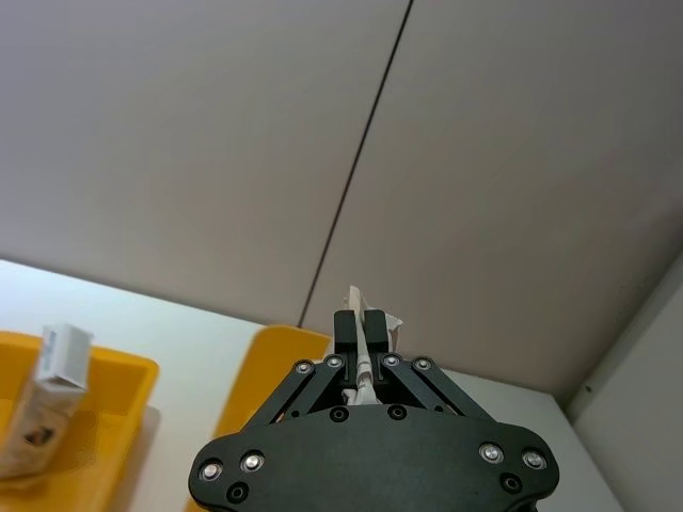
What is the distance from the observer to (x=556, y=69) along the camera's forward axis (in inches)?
17.02

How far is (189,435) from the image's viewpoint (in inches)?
16.15

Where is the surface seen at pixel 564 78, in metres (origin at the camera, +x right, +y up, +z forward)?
(0.232, 0.186, 0.437)

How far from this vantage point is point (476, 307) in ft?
1.97

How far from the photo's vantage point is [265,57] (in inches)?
16.92

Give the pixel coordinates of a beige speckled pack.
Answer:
(354,294)

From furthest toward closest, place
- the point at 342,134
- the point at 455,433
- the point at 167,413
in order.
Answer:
the point at 342,134
the point at 167,413
the point at 455,433

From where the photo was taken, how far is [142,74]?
434mm

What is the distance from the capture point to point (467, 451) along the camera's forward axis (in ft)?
0.35

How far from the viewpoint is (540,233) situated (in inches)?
20.91

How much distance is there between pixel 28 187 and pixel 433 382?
1.791ft

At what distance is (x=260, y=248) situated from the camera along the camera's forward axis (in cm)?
54.7

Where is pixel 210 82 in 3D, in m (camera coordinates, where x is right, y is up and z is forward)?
(-0.140, 0.183, 0.442)

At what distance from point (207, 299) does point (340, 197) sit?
23.8cm

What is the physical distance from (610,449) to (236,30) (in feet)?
2.42

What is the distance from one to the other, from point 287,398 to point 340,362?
24mm

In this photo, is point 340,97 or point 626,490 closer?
point 340,97
